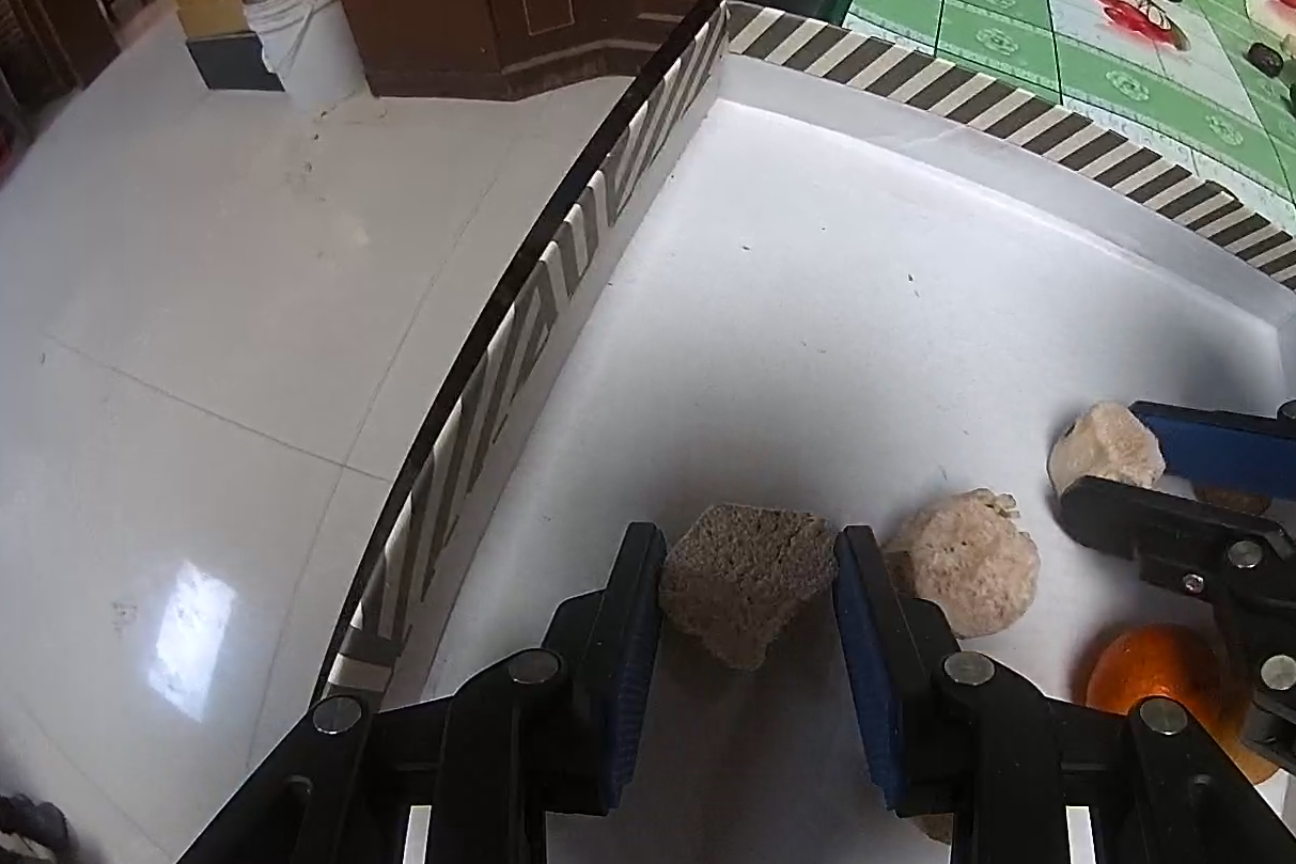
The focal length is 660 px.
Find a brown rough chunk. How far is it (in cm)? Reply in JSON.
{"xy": [745, 567], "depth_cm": 11.4}
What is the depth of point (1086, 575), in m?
0.138
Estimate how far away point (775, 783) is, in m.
0.112
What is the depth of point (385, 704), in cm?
9.4
